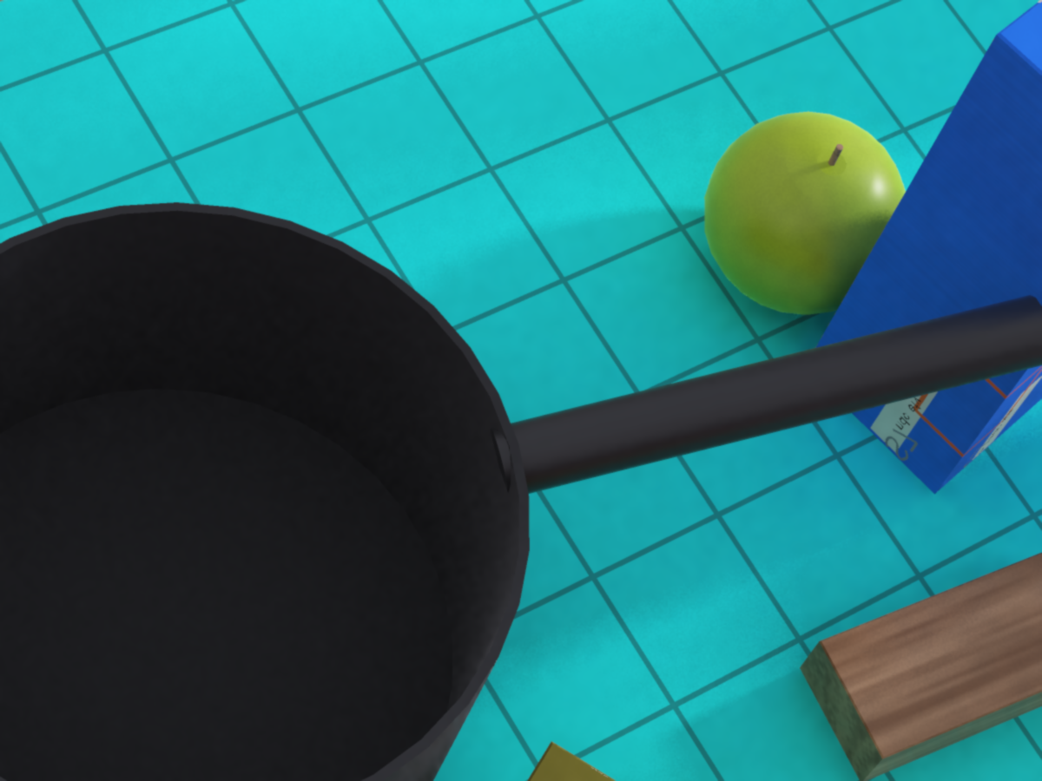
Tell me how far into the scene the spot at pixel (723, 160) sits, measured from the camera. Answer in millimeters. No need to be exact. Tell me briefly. Roughly 894 mm from the viewpoint.
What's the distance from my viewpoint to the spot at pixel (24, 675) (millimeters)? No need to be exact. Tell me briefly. I'd estimate 802 mm.
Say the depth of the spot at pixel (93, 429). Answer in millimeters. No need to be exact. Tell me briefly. 846 mm.
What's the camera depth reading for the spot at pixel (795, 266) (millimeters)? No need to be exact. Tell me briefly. Somewhere near 873 mm.
